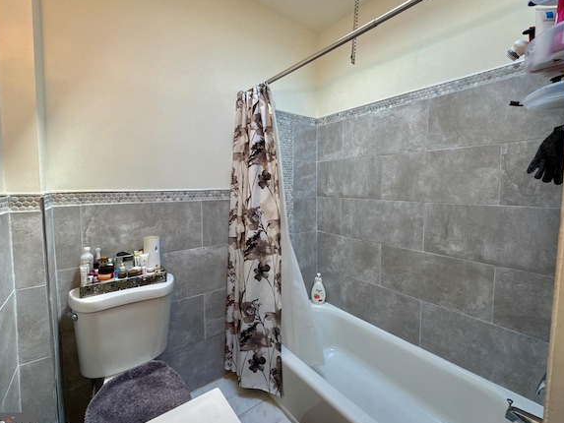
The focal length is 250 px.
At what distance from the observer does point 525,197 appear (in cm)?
105

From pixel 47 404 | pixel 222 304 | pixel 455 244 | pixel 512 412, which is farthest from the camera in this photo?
pixel 222 304

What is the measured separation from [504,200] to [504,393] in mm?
860

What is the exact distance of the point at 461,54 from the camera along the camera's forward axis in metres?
1.19

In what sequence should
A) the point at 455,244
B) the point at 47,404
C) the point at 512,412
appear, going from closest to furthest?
the point at 512,412 → the point at 47,404 → the point at 455,244

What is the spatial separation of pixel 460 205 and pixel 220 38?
158 cm

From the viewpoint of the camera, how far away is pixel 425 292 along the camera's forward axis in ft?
4.55

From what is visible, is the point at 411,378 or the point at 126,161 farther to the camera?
the point at 411,378

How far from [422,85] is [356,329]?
61.3 inches

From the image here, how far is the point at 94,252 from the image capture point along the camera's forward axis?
1122 millimetres

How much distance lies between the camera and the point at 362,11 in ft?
5.04

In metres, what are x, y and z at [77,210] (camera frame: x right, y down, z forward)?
(-0.92, -0.01, 1.07)

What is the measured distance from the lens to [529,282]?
3.52ft

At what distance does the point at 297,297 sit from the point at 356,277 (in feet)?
1.52

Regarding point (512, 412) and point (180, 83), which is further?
point (180, 83)

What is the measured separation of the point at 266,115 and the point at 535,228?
1.32m

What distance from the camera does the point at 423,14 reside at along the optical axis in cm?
130

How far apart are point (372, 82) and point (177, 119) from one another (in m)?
1.21

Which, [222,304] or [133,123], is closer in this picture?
[133,123]

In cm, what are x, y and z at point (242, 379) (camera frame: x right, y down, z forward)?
(-23, 97, 146)

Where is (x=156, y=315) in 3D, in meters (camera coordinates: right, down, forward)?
(-0.58, 0.47, 1.12)

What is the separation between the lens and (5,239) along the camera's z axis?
31.7 inches

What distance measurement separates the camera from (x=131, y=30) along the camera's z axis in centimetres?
114
